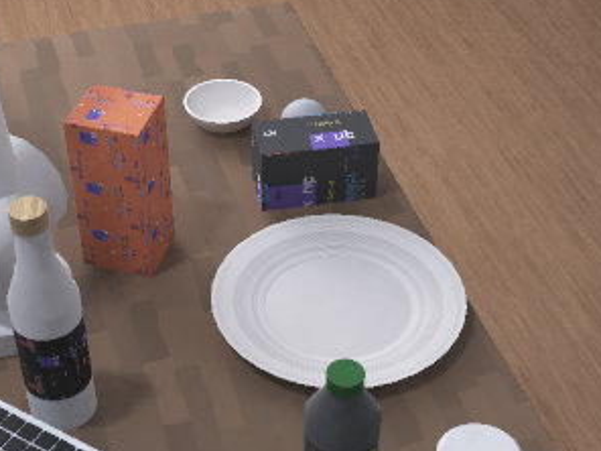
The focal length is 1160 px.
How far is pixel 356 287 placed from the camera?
1.172 metres

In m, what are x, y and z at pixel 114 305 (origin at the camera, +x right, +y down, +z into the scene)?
(-0.186, 0.080, 1.152)

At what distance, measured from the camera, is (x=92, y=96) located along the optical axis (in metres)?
1.121

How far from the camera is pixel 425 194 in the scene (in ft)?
8.147

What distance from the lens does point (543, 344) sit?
214.1 cm

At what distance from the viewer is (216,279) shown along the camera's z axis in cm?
115.7

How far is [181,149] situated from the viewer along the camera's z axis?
4.454ft

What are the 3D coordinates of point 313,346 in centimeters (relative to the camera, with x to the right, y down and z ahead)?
(1.3, 11.6, 110.7)

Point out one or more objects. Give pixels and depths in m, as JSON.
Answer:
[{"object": "box", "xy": [120, 179], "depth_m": 1.112}]

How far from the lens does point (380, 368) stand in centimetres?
107.3

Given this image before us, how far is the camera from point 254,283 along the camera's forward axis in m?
1.168
